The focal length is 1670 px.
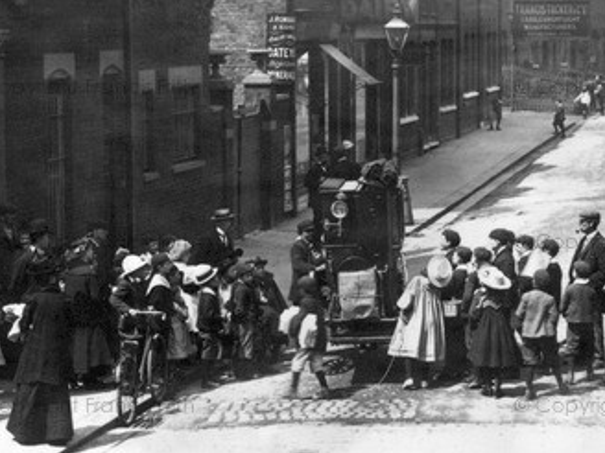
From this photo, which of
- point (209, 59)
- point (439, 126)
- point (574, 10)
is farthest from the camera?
point (574, 10)

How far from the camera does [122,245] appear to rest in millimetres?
24235

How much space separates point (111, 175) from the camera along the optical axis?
23.9 metres

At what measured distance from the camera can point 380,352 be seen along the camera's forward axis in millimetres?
18796

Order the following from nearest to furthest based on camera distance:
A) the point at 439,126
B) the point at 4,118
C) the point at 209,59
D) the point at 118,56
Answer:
1. the point at 4,118
2. the point at 118,56
3. the point at 209,59
4. the point at 439,126

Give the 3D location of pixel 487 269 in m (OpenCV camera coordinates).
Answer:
(1.87, 0.44, 16.82)

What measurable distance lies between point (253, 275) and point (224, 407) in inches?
75.1

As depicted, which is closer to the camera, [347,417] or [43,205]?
[347,417]

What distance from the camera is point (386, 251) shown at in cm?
1813

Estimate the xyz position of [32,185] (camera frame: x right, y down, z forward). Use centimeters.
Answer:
(-335, -52, 2098)

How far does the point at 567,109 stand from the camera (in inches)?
2470

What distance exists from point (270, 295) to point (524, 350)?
312 centimetres

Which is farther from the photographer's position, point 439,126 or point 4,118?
point 439,126

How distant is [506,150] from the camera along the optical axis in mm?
46637

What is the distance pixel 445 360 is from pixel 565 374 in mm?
1411

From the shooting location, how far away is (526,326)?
54.8 ft

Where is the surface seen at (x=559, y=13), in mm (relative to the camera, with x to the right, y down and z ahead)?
(9869, -8180, 63846)

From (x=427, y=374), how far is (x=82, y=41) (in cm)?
781

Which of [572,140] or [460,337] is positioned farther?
[572,140]

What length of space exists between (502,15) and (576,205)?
23.2m

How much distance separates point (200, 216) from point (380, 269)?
395 inches

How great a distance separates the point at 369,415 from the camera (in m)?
16.1

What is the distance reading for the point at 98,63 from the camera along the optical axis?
23155 mm
